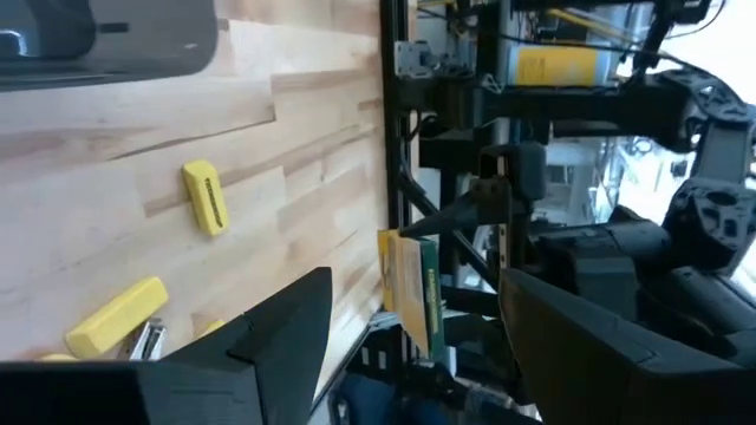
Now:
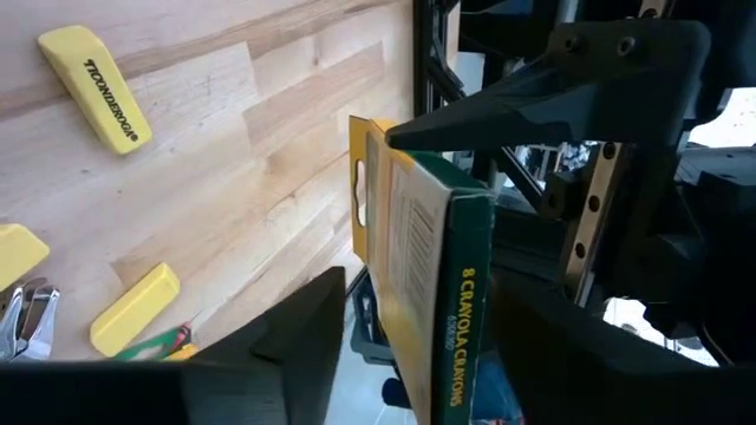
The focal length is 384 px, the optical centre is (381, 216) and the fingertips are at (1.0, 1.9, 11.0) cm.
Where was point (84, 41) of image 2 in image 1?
[206, 168]
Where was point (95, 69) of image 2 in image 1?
[209, 183]
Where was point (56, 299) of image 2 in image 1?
[163, 334]
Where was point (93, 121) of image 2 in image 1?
[202, 214]
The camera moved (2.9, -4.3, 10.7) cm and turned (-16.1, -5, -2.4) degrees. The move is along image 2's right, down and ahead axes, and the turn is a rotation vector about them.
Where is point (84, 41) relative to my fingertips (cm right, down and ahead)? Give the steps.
Match in image 1: (206, 168)
Lens distortion: small
Without the rotation = (206, 168) rotated by (16.1, 5, 2.4) degrees = (238, 48)
Shift in x = 238 - 84 = 154 px
Pixels from centre = 238 - 381 = -143 px
Depth = (focal length * move right - pixels from centre * move ahead) / shift = (384 * 2.9 - (-143) * 10.7) / 154 = (1113.6 - (-1530.1)) / 154 = 2643.7 / 154 = 17.2 cm
Right of the camera ≈ -13.5 cm
Down from the camera ≈ -7.9 cm
Offset = (right, down, depth) - fingertips = (-13.5, -7.9, 17.2) - (1.0, 1.9, 11.0) = (-14.5, -9.8, 6.2) cm
Would the fingertips close on that exact spot? no
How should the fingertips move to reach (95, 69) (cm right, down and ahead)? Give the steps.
Match in image 1: (209, 183)
Lens distortion: small
Without the rotation = (209, 183) rotated by (16.1, 5, 2.4) degrees = (242, 65)
Shift in x = 242 - 95 = 147 px
Pixels from centre = 242 - 381 = -139 px
Depth = (focal length * move right - pixels from centre * move ahead) / shift = (384 * 2.9 - (-139) * 10.7) / 147 = (1113.6 - (-1487.3)) / 147 = 2600.9 / 147 = 17.7 cm
Right of the camera ≈ -13.4 cm
Down from the camera ≈ -6.9 cm
Offset = (right, down, depth) - fingertips = (-13.4, -6.9, 17.7) - (1.0, 1.9, 11.0) = (-14.4, -8.8, 6.7) cm
Would the fingertips close on that exact spot? no
